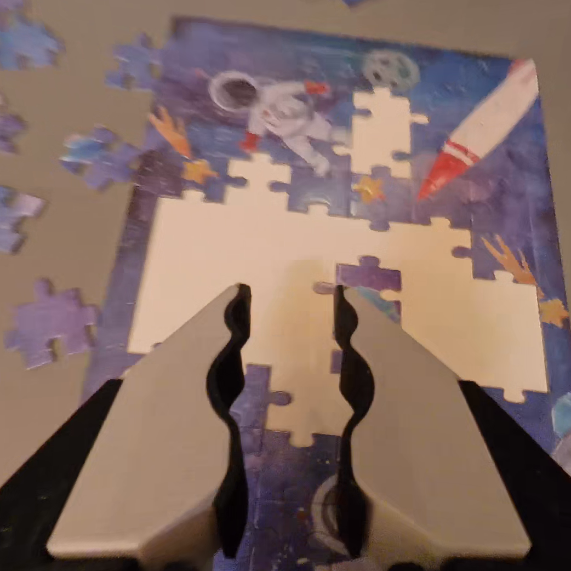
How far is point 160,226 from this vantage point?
0.722 feet

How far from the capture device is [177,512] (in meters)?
0.064

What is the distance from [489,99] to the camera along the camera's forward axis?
0.267 meters

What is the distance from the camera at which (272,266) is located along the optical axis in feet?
0.698

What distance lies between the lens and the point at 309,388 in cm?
18.7

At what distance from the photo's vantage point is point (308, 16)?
28.8 centimetres

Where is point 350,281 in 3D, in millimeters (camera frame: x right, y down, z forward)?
(32, 1, 211)

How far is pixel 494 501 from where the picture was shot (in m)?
0.065

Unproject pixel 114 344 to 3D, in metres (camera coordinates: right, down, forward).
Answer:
(-0.074, 0.028, 0.192)

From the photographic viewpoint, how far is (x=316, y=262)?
21.5 centimetres

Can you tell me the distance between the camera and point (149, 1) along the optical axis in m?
0.287

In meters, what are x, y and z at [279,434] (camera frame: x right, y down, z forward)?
(-0.002, 0.064, 0.178)
